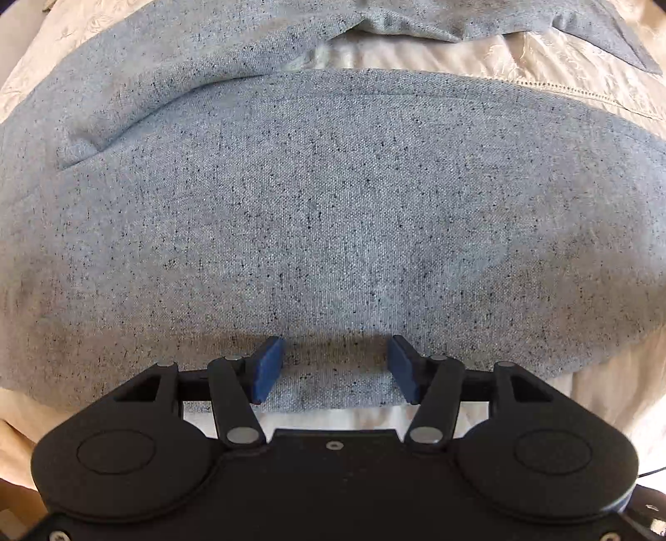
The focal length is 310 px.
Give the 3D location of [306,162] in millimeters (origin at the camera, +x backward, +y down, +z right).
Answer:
(-170, -65, -19)

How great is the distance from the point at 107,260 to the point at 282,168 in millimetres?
141

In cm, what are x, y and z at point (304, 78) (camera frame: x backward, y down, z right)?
(-17.8, -13.2, -2.4)

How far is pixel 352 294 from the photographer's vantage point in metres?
0.161

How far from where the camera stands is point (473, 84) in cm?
16.9

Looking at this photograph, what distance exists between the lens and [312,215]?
0.547ft

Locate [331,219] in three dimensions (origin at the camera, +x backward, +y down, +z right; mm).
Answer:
(-166, -29, -4)

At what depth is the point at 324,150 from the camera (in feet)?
0.560

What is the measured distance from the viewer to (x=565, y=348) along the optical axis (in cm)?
14.0

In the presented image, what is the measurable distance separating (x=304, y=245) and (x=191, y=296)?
0.074 m

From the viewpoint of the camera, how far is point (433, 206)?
16.0cm

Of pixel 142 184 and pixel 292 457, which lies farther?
pixel 142 184

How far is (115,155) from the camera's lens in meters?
0.183

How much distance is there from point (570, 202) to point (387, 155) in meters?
0.119

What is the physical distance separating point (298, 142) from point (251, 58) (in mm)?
84

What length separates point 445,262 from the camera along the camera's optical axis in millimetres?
153

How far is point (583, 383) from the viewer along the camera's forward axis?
148 mm

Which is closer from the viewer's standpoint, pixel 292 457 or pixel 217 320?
pixel 292 457

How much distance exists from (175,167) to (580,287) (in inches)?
10.46

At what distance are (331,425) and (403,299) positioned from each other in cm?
8.0

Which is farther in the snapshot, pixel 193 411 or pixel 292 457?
pixel 193 411
